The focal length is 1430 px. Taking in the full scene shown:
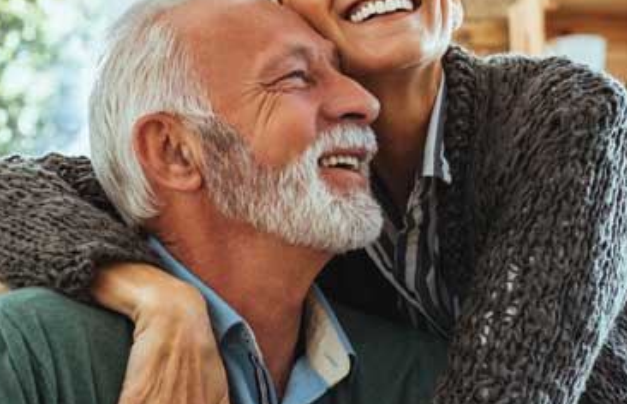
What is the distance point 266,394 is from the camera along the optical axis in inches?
58.8

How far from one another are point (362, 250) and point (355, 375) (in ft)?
0.71

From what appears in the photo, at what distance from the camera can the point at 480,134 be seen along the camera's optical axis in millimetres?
1601

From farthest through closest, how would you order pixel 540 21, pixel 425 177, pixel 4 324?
pixel 540 21
pixel 425 177
pixel 4 324

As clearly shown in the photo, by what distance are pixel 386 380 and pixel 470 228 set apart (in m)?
0.19

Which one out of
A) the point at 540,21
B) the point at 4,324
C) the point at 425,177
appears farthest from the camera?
the point at 540,21

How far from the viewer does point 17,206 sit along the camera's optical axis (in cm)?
154

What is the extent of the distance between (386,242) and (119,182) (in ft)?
1.04

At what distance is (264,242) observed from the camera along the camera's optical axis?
1.55m

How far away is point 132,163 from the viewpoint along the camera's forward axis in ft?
5.15

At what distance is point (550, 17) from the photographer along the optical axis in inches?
167

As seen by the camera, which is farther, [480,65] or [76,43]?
[76,43]

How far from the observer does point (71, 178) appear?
1660mm

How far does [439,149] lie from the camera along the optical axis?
1.60 m

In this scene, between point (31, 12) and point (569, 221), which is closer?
point (569, 221)

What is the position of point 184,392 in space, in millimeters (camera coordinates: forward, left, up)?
(1363, 123, -182)

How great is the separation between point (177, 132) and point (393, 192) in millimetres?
301

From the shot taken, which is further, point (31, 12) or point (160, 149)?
point (31, 12)

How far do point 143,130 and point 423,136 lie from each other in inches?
13.0

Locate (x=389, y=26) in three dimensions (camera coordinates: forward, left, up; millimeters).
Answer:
(1614, -86, 197)

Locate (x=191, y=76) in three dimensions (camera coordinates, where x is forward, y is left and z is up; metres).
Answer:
(1.56, 0.13, 0.14)

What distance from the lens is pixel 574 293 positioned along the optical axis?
142 centimetres

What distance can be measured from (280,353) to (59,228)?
0.28 m
